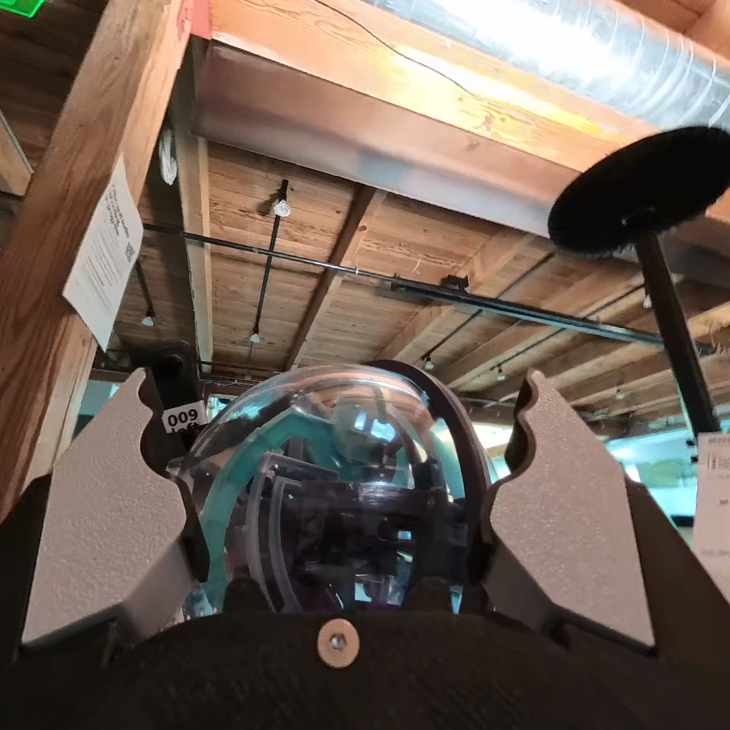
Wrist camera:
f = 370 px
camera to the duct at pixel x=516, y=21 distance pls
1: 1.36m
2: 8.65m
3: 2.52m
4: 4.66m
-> 1
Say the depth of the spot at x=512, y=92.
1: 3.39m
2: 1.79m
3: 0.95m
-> 2
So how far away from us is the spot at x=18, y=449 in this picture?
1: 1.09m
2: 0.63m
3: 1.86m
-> 2
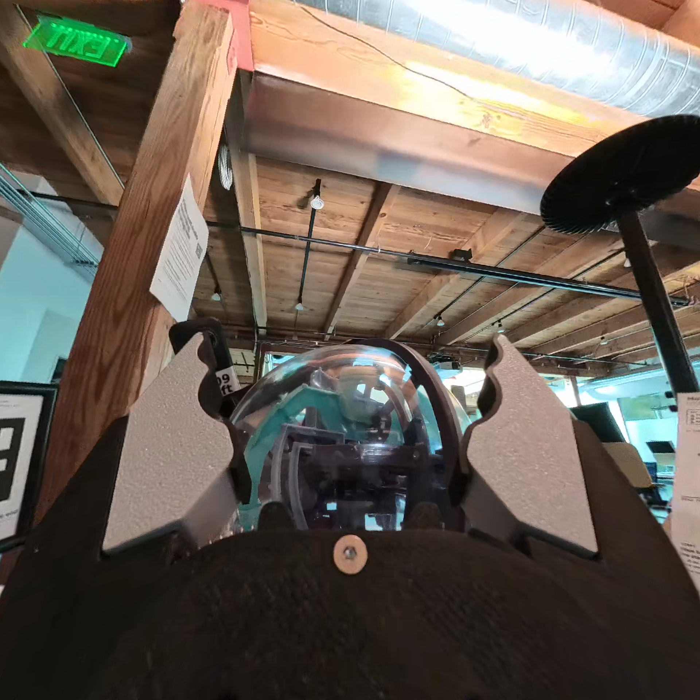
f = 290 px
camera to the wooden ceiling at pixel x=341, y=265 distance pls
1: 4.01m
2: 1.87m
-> 1
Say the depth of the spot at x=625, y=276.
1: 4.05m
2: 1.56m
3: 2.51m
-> 1
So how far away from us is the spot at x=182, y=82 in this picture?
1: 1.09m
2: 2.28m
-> 1
